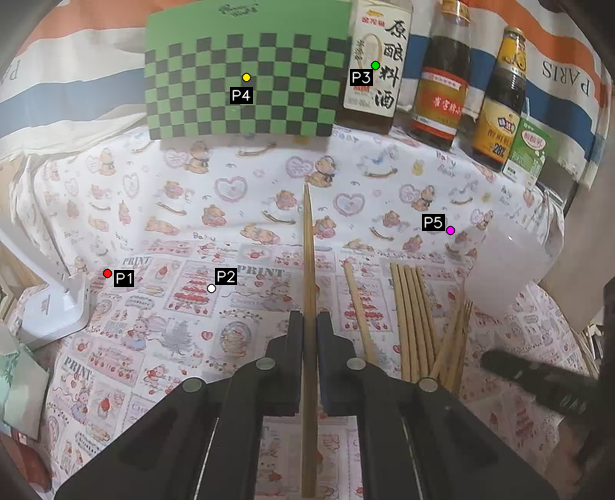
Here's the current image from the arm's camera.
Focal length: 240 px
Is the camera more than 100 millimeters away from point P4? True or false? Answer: true
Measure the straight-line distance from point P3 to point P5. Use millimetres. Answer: 241 millimeters
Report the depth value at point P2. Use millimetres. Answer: 231 millimeters
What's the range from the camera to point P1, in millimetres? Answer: 246 millimeters
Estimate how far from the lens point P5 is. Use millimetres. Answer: 294 millimeters
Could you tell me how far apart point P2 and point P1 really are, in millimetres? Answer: 184 millimeters
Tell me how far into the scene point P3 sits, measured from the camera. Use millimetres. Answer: 177 millimeters
